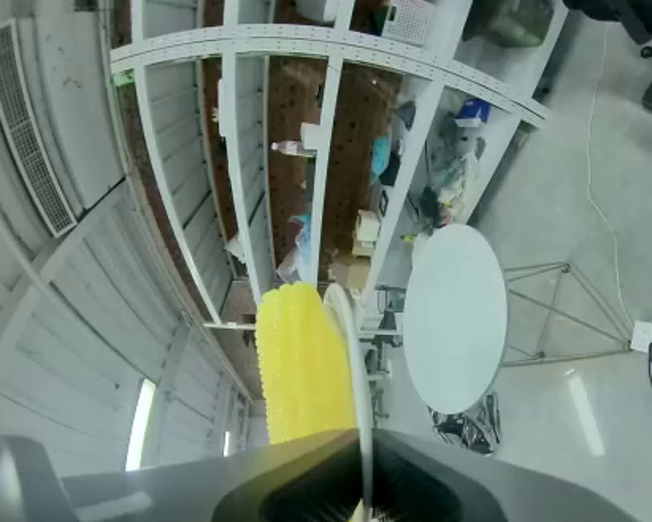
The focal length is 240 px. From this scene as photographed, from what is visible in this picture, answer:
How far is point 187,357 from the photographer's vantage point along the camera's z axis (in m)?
3.206

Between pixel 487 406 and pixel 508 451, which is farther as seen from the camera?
pixel 487 406

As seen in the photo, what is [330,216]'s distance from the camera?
6.562ft

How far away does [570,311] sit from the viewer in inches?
23.99

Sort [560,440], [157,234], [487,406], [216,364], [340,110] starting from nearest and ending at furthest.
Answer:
[560,440], [487,406], [340,110], [157,234], [216,364]

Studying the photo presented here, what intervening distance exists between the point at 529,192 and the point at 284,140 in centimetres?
149.1

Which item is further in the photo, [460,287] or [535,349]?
[535,349]

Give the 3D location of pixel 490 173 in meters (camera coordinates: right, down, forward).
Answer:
(0.816, -0.489, 1.057)

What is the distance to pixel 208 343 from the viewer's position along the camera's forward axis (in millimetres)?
3208

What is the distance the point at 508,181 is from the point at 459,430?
1440 millimetres

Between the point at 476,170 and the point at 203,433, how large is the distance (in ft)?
16.107

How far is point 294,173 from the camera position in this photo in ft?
5.853

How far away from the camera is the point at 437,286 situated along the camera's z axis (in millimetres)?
600

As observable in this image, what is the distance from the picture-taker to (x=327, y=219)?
201.7cm

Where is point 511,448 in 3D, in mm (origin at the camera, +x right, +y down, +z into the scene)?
(850, 843, 680)

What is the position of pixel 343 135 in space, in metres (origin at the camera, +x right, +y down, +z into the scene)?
(0.097, -0.850, 1.591)

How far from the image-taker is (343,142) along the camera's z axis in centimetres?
161.7

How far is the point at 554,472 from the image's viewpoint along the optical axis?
429 millimetres

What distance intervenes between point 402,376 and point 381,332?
63.6cm

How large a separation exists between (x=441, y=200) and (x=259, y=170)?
119.9 centimetres

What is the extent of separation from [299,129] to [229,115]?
2.266 ft

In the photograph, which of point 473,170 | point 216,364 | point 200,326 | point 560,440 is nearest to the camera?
point 560,440

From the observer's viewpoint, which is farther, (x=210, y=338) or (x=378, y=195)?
(x=210, y=338)
